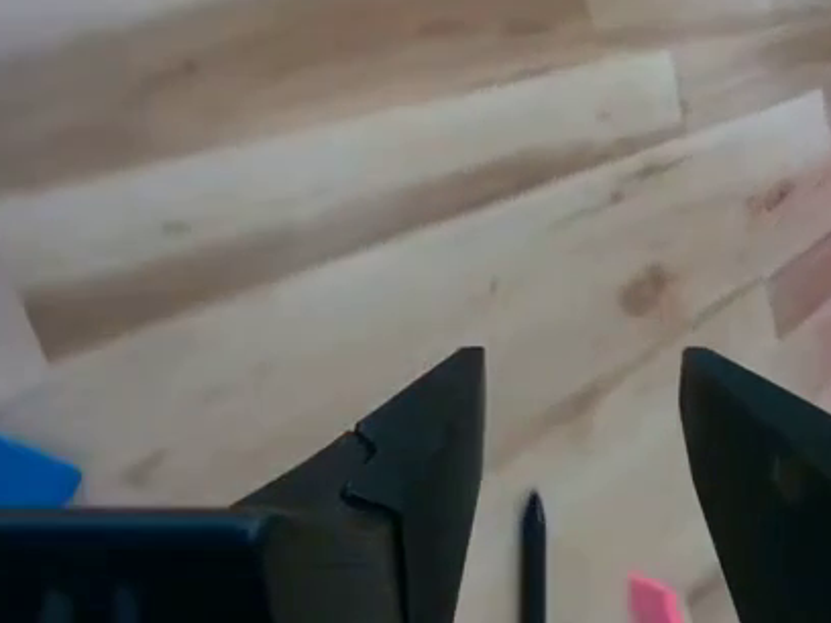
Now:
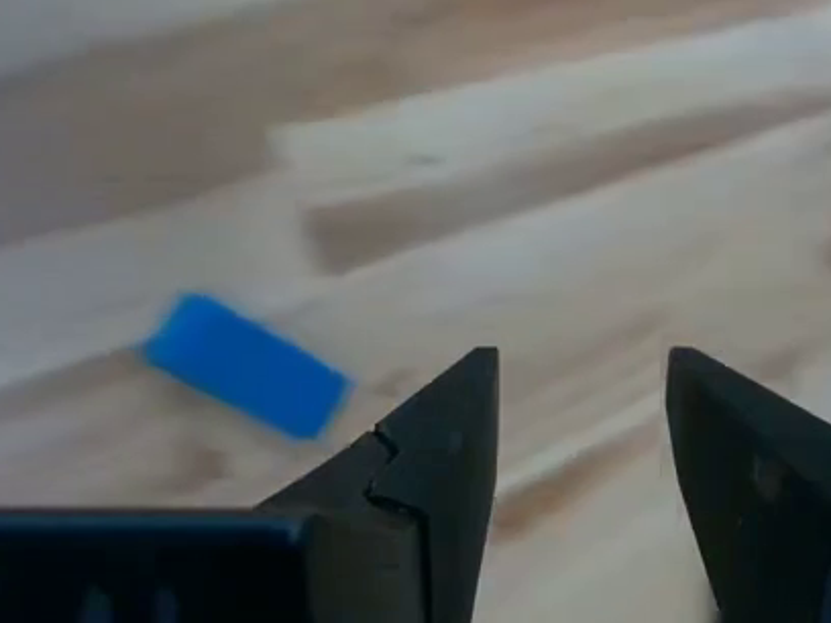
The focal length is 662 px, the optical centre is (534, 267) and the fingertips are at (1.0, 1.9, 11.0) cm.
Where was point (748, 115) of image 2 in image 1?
[531, 167]
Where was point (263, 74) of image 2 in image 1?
out of view
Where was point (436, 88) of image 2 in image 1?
[190, 151]
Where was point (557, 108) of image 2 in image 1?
[329, 168]
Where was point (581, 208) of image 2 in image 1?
[357, 268]
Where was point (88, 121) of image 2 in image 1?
out of view
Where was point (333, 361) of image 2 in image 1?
[60, 453]
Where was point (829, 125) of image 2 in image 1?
[613, 173]
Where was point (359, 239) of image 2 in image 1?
[80, 320]
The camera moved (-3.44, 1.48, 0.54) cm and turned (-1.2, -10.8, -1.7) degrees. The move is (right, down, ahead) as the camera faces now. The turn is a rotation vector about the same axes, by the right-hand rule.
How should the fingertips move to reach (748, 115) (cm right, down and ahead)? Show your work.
In image 1: (531, 167)
Lens distortion: small
Without the rotation = (531, 167) rotated by (1.2, 10.8, 1.7) degrees = (661, 153)
Shift in x = 661 - 748 = -87 px
Pixels from centre = 661 - 534 = 127 px
Depth = (focal length × move right - pixels from centre × move ahead) / shift = (662 × (-3.44) - 127 × 0.54) / (-87) = (-2277.28 - 68.58) / (-87) = -2345.86 / (-87) = 27.0 cm
Right of the camera = (x - centre x) × depth / focal length = (748 - 534) × 27.0 / 662 = 8.7 cm
Down from the camera = (y - centre y) × depth / focal length = (115 - 267) × 27.0 / 662 = -6.2 cm
From the fingertips = (right, down, depth) - fingertips = (8.7, -6.2, 27.0) - (1.0, 1.9, 11.0) = (7.7, -8.1, 16.0) cm
Between the fingers? no
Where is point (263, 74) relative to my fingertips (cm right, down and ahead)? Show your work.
In image 1: out of view, so can't triangulate
Depth by eye ≈ 18.4 cm
Right of the camera = (x - centre x) × depth / focal length = (263 - 534) × 18.4 / 662 = -7.5 cm
Down from the camera = (y - centre y) × depth / focal length = (74 - 267) × 18.4 / 662 = -5.4 cm
From the fingertips = (right, down, depth) - fingertips = (-7.5, -5.4, 18.4) - (1.0, 1.9, 11.0) = (-8.5, -7.3, 7.4) cm
Between the fingers? no
